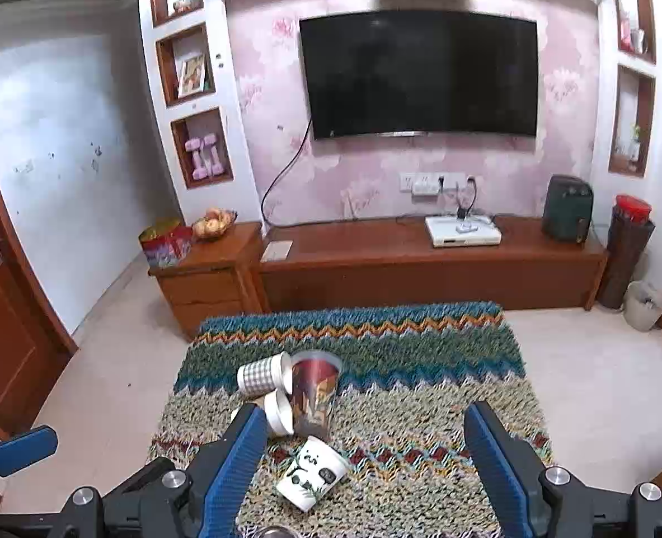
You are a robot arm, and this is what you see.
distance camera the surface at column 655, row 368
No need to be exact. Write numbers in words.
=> one hundred five centimetres
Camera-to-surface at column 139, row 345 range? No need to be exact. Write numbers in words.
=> one hundred seventy-nine centimetres
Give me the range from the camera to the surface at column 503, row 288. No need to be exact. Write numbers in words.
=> one hundred forty-six centimetres
